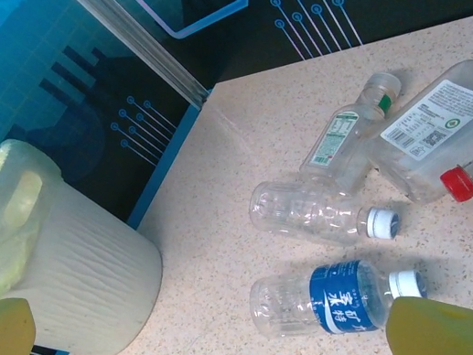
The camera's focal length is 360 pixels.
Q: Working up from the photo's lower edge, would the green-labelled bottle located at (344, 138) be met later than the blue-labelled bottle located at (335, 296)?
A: yes
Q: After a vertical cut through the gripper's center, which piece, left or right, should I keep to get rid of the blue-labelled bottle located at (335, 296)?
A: left
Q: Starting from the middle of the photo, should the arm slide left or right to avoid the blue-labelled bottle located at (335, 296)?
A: left
